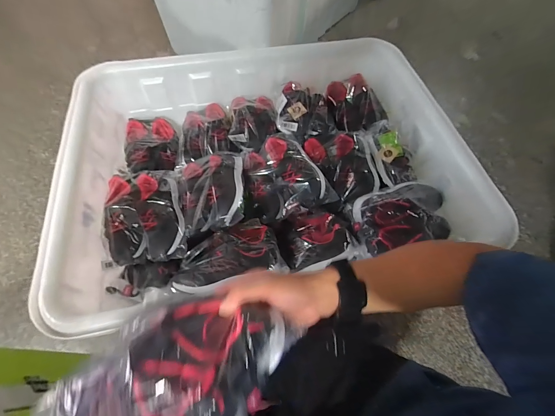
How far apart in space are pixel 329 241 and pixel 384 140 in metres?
0.340

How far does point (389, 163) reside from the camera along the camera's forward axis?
0.753 m

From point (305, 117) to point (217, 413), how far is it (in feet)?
2.392

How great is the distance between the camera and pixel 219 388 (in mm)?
253

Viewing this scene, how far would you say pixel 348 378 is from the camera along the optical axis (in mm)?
472

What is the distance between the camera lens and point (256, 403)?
296 mm

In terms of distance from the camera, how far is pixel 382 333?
1118 millimetres

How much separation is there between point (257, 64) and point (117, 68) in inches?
15.84

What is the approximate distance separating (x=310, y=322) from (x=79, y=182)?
0.610 meters

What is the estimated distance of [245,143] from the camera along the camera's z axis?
823 mm

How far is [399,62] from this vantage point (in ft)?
2.844

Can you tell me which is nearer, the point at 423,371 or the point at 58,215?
the point at 423,371

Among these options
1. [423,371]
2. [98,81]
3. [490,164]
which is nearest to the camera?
[423,371]

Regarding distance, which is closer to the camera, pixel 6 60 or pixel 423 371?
pixel 423 371

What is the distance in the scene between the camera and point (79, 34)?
80.09 inches

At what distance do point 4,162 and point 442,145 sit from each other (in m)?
1.977

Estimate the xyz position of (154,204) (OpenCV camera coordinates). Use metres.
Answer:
(-0.299, -0.007, 0.689)

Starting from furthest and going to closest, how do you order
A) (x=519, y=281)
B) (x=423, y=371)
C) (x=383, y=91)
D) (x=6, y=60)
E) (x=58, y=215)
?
(x=6, y=60), (x=383, y=91), (x=58, y=215), (x=423, y=371), (x=519, y=281)

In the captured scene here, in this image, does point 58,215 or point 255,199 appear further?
point 255,199

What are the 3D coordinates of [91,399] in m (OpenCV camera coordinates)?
(-0.195, 0.201, 0.298)

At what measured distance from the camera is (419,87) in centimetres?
80.7

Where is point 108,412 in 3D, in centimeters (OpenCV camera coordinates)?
(-16.8, 20.3, 28.2)

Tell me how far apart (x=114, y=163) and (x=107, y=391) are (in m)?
0.684
